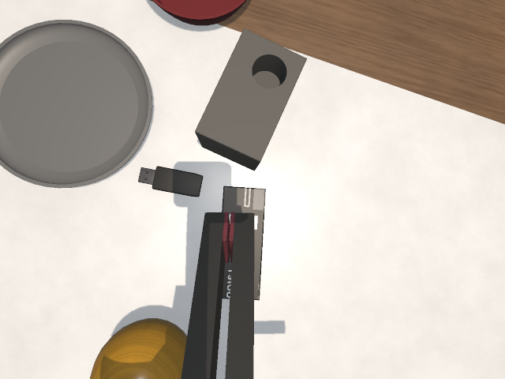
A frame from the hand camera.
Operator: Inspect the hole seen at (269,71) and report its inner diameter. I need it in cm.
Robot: 2.4
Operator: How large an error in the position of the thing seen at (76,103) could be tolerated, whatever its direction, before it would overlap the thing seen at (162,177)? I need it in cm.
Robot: 1.0
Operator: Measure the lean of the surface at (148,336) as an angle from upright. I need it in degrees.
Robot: 26
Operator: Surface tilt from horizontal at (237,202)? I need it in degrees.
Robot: 0
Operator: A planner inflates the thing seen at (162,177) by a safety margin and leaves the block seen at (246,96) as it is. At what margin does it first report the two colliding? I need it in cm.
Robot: 2.2
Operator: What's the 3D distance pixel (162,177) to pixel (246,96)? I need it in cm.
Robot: 9.1
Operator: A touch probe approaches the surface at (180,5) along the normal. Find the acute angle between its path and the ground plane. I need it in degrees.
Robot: 90
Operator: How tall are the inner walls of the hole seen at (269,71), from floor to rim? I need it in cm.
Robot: 2.4
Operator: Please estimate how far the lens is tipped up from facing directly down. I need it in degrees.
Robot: 5
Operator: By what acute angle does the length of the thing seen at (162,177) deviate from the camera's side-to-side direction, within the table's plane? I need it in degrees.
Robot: 11
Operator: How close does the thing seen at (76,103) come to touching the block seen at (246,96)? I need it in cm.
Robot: 4.3
